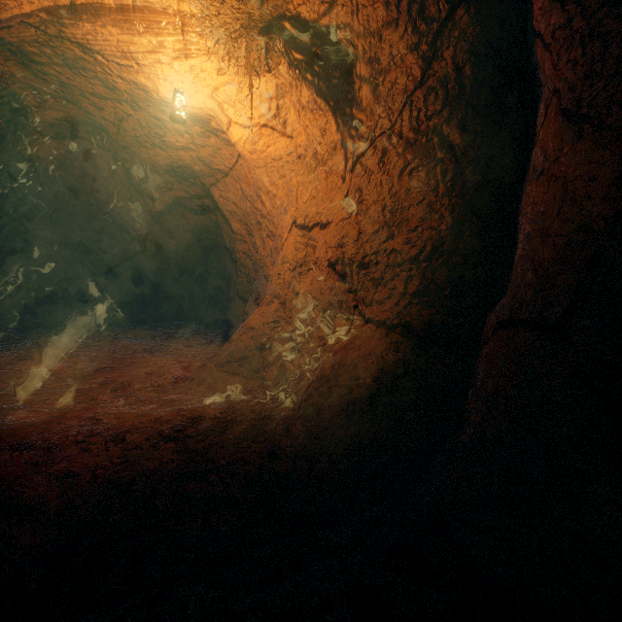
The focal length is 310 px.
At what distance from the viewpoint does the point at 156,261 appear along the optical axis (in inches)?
358

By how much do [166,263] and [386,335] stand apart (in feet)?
27.3

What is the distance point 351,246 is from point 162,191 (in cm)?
652

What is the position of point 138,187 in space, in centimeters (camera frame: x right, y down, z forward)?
(-443, -318, 798)

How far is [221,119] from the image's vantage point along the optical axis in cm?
551

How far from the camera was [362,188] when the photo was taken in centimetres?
355

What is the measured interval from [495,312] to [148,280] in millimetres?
9128

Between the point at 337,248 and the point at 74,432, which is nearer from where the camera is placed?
the point at 74,432

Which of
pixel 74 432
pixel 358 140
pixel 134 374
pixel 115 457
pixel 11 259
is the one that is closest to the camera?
pixel 115 457

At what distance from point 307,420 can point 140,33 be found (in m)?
5.78

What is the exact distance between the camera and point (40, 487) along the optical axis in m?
1.75

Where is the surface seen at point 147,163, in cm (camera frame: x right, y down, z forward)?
(-387, -348, 734)

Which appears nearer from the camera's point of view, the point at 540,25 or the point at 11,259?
the point at 540,25

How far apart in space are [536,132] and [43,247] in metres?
10.1

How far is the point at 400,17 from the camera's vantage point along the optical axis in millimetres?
2869

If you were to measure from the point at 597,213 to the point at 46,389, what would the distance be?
17.5ft

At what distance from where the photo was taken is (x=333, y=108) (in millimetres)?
4074

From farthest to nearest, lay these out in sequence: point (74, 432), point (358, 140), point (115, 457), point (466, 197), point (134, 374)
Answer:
point (134, 374)
point (358, 140)
point (466, 197)
point (74, 432)
point (115, 457)

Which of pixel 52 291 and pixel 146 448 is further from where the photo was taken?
pixel 52 291

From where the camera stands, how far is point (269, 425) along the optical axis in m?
2.69

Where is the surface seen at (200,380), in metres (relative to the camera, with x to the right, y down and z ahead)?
(-1.58, 1.00, 4.46)

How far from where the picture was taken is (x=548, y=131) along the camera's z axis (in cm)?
221

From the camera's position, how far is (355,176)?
3.69 meters
